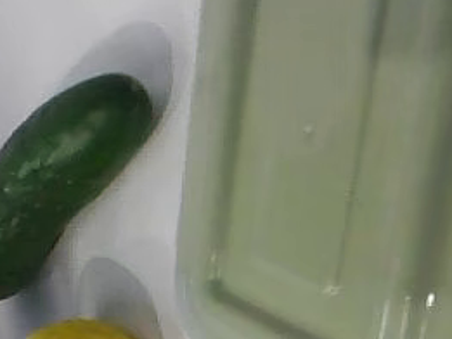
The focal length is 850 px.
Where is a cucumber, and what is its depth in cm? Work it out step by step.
Position in the image: (78, 140)
Opposite edges: (1, 148), (79, 211)
Size in pixels = sqrt((79 - 1)^2 + (211 - 148)^2) = 100 px
Real size: about 4.0 cm
Depth = focal length * real size / size in pixels = 850 * 4.0 / 100 = 34.0 cm
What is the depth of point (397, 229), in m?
0.175
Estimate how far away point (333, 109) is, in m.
0.186
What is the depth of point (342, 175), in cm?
18.6
